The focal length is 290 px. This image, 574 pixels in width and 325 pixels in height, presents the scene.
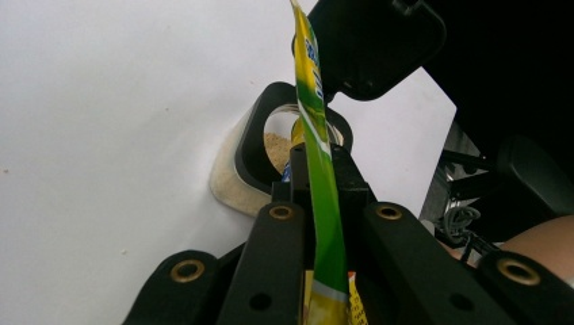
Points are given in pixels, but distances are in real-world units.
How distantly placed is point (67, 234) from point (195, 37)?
0.19 m

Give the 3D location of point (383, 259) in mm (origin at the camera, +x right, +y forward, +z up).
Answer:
(21, 63, -21)

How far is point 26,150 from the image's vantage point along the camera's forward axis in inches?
7.35

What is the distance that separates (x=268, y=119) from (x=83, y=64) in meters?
0.15

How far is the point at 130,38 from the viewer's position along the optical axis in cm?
23.9

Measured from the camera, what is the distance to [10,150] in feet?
0.60

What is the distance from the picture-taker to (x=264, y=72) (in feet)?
0.96

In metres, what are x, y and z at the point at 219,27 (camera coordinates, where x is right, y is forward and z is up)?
(-0.065, 0.283, 0.130)

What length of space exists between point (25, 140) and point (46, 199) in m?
0.04

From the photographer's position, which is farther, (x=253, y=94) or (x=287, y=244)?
(x=253, y=94)

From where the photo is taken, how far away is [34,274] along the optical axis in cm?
17.3

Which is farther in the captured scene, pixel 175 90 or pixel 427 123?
pixel 427 123

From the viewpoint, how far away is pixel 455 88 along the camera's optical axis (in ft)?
3.44

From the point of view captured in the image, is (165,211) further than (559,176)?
No

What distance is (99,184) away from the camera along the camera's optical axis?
0.20m

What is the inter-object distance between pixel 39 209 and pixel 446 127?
45.1 cm

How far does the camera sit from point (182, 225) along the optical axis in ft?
0.71
